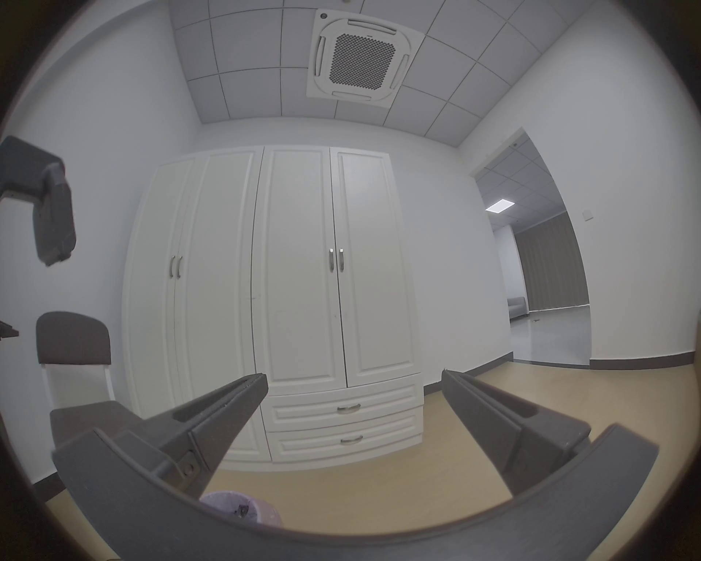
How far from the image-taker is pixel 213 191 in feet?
2.68

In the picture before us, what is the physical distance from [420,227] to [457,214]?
59.2cm

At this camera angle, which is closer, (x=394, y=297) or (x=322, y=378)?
(x=322, y=378)

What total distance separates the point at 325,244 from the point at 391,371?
70.1 centimetres

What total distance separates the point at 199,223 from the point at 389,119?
2.34 meters

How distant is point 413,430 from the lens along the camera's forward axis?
82.8 centimetres

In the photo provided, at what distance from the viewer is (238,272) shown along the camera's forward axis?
2.585 feet

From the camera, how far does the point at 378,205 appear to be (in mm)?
1014

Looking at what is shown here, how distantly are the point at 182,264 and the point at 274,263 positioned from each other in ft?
1.55

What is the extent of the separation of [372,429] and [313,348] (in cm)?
51.1

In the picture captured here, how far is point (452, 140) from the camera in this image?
2.13 metres

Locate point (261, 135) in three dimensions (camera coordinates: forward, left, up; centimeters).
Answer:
(152.5, 90.2, 148.6)

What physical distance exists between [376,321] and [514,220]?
6.49 m

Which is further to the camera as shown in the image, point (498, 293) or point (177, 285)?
point (498, 293)

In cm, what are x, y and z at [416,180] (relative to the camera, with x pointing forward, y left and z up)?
(183.8, -71.4, 108.8)

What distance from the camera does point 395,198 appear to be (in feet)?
3.42

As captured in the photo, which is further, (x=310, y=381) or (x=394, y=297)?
(x=394, y=297)

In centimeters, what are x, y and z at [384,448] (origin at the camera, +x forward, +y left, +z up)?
(78.2, -17.7, -87.2)

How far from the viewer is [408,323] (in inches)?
36.54

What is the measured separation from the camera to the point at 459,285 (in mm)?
1712

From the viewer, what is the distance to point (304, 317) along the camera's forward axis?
0.82 metres
